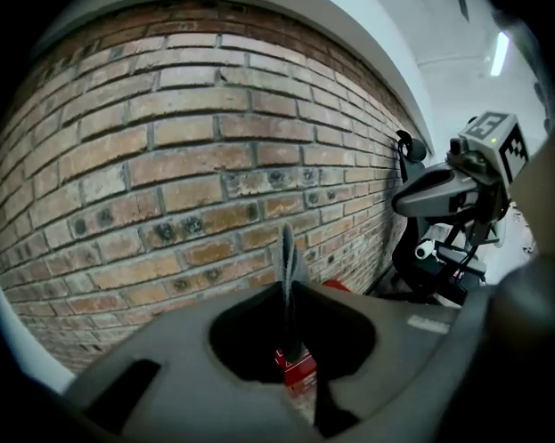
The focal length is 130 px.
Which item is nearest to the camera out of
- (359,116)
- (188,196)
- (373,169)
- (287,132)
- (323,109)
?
(188,196)

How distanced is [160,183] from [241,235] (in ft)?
0.618

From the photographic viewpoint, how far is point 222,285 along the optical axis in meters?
0.295

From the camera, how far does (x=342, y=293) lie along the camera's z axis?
0.074 metres

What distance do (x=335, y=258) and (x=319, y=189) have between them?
0.286 metres

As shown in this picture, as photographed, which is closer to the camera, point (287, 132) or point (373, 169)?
point (287, 132)

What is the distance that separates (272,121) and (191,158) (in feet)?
0.605

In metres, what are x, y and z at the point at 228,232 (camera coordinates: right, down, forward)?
(-0.103, 0.024, 0.274)

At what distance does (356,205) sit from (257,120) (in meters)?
0.450

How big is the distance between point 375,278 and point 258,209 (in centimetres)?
113.2

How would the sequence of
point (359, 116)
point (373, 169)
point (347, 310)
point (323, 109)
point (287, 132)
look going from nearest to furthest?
point (347, 310)
point (287, 132)
point (323, 109)
point (359, 116)
point (373, 169)

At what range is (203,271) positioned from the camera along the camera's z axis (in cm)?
26.6

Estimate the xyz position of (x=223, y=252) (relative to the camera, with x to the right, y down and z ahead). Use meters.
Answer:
(-0.118, 0.067, 0.278)

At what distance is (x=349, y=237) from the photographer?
505 millimetres

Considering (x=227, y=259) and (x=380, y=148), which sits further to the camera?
(x=380, y=148)

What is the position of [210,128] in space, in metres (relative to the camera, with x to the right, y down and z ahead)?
(-0.126, -0.172, 0.206)

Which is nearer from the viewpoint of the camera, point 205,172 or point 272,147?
point 205,172

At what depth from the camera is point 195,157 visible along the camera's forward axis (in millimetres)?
209

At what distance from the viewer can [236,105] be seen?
21.2 cm

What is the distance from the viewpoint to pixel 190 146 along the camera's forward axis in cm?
19.9

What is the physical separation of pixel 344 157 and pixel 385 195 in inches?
17.51

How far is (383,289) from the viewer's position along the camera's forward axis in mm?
873

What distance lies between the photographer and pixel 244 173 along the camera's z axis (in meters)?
0.259
